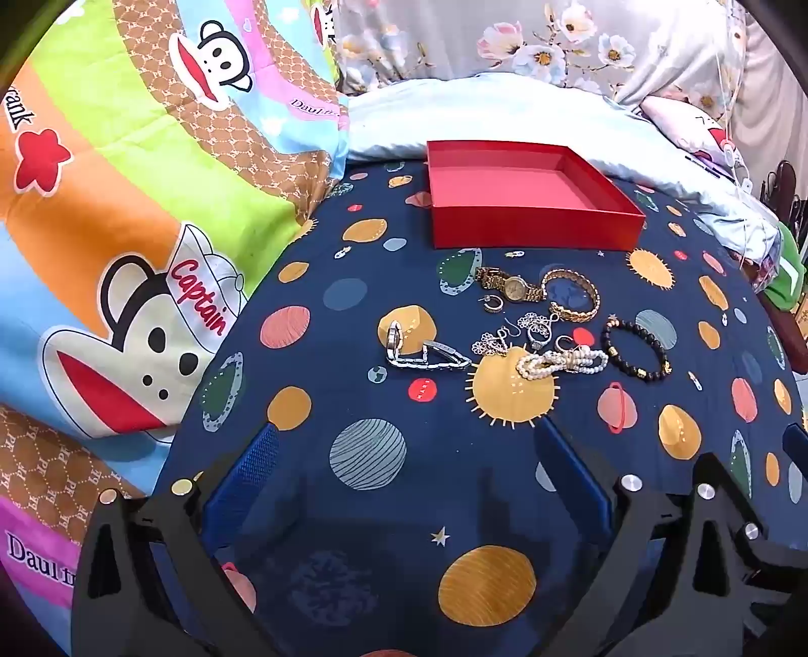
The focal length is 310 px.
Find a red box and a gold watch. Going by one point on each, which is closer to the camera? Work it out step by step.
Red box: pixel (509, 194), depth ~ 37.4 cm
Gold watch: pixel (514, 288), depth ~ 25.1 cm
Comparison: 25.1 < 37.4
Closer to the camera: gold watch
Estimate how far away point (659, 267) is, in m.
0.27
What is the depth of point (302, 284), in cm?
29.3
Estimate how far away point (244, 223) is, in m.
0.28
